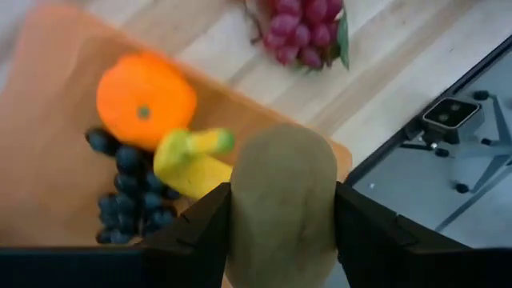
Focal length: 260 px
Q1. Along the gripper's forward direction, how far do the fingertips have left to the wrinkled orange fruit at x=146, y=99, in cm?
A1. 8.6 centimeters

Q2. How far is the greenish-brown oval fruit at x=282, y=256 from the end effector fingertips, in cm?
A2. 2.8 centimeters

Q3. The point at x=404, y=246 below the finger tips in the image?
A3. yes

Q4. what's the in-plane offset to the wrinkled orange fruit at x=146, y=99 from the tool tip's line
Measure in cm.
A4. left by 8.9 centimeters and up by 2.4 centimeters

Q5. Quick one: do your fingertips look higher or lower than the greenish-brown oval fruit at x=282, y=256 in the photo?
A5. higher

